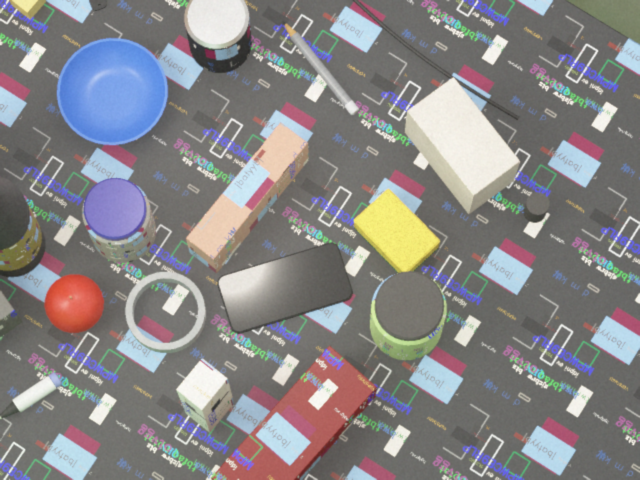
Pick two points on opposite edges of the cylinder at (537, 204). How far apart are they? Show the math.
Actual span ≈ 3.5 cm
Opposite edges: (531, 221), (541, 193)
Span in the image = sqrt((541 - 531)^2 + (221 - 193)^2) = 30 px
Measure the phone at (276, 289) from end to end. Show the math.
Actual span ≈ 14.7 cm
Opposite edges: (224, 306), (345, 269)
Span in the image = sqrt((345 - 224)^2 + (306 - 269)^2) = 127 px
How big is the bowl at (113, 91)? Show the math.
Actual span ≈ 12.8 cm
Opposite edges: (57, 91), (167, 91)
Span in the image = 167 - 57 = 110 px
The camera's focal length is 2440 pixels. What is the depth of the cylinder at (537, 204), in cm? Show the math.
Depth = focal length * actual span / span in the image = 2440 * 3.5 / 30 = 284.7 cm
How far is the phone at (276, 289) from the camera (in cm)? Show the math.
Depth = focal length * actual span / span in the image = 2440 * 14.7 / 127 = 282.4 cm
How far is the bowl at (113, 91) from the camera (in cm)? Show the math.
Depth = focal length * actual span / span in the image = 2440 * 12.8 / 110 = 283.9 cm
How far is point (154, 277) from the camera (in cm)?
281.4
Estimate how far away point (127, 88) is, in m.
2.882
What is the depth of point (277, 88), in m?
2.886
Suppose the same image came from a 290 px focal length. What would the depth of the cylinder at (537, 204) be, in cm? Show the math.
Depth = focal length * actual span / span in the image = 290 * 3.5 / 30 = 33.8 cm
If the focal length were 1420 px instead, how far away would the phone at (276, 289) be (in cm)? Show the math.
Depth = focal length * actual span / span in the image = 1420 * 14.7 / 127 = 164.4 cm
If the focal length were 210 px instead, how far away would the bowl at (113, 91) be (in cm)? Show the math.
Depth = focal length * actual span / span in the image = 210 * 12.8 / 110 = 24.4 cm
